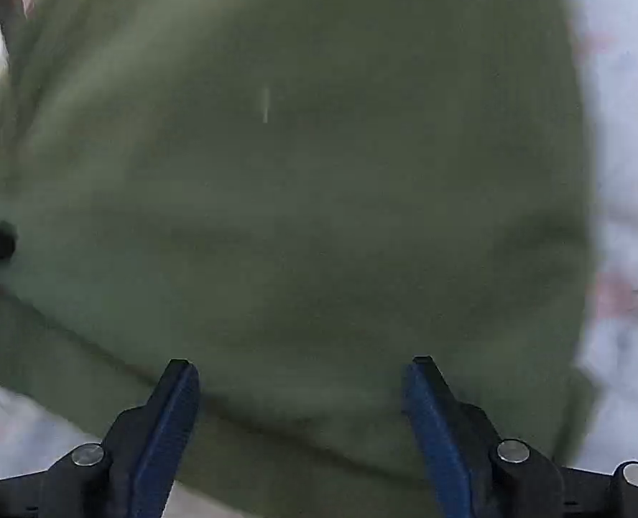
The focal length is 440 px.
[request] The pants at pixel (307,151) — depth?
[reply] 146 mm
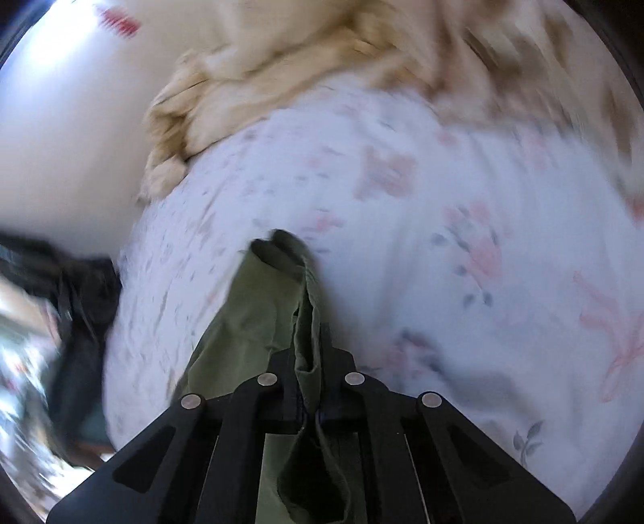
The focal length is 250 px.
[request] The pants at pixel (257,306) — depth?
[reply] 183 mm
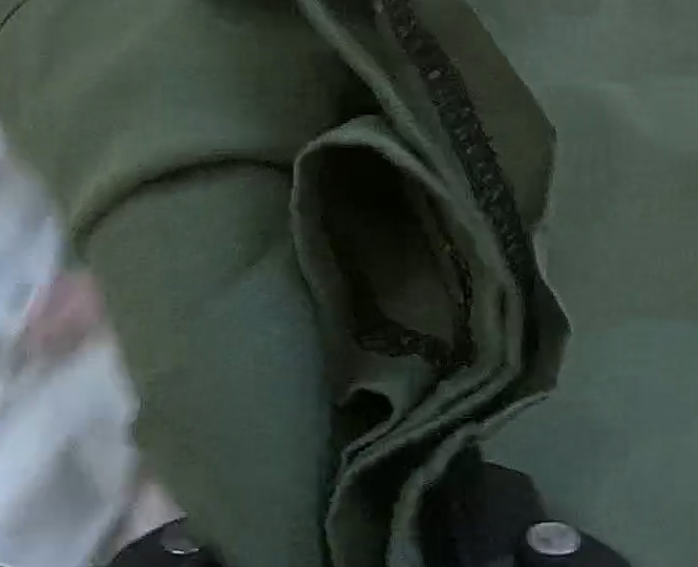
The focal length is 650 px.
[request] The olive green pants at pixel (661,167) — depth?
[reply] 157 mm
